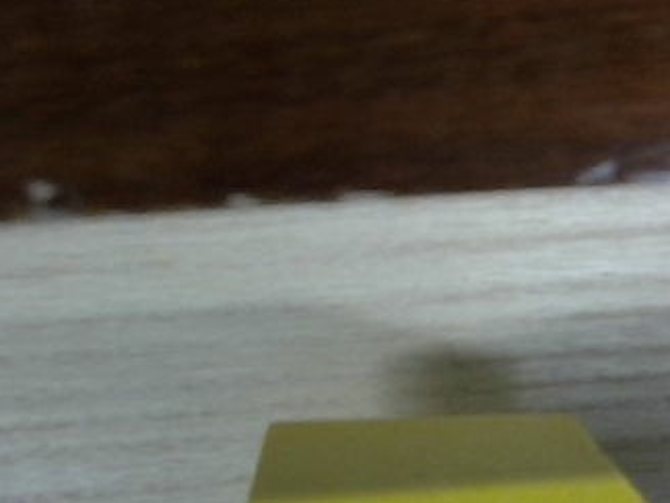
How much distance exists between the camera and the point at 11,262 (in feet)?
0.565

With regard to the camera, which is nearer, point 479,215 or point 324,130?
point 324,130

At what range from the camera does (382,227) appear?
17.7cm

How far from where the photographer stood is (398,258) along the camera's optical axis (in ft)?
0.585

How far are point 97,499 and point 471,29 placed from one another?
0.409ft

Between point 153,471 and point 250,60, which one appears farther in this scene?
point 153,471

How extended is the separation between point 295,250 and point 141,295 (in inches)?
1.15

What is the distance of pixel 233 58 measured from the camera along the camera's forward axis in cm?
8.7

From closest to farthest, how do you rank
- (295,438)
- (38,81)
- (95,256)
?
(38,81), (295,438), (95,256)

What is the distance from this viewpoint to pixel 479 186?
90 mm

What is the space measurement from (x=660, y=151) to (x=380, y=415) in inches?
3.97

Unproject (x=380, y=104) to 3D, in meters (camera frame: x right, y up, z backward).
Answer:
(0.004, 0.014, -0.089)

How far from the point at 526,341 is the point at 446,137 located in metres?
0.100

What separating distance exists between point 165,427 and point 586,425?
0.080 metres

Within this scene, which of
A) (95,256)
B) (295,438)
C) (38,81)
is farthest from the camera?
(95,256)

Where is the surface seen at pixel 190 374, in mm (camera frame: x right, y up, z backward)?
(-27, -23, -177)

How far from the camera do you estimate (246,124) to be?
3.45 inches

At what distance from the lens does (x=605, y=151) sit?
9.1 centimetres

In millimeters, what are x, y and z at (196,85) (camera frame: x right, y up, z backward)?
(-13, 15, -87)

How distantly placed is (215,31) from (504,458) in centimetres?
7.4

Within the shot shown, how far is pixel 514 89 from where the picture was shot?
90mm

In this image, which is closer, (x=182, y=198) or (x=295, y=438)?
(x=182, y=198)

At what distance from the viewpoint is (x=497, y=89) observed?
9.0 cm
